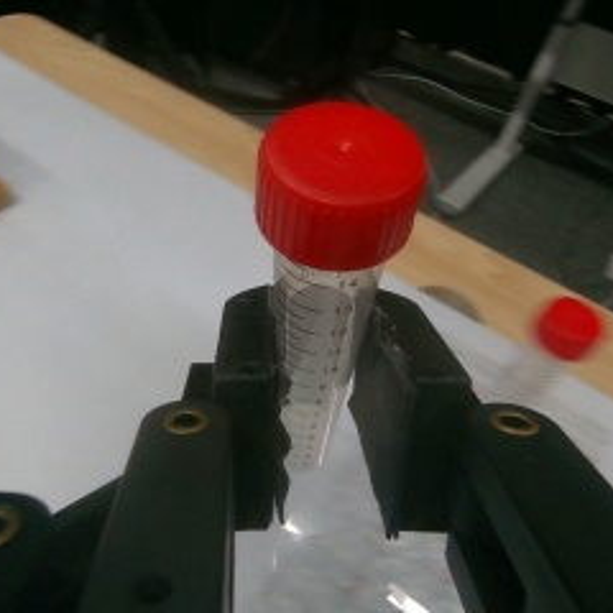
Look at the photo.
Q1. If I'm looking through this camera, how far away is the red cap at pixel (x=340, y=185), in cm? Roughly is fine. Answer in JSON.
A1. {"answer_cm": 6}

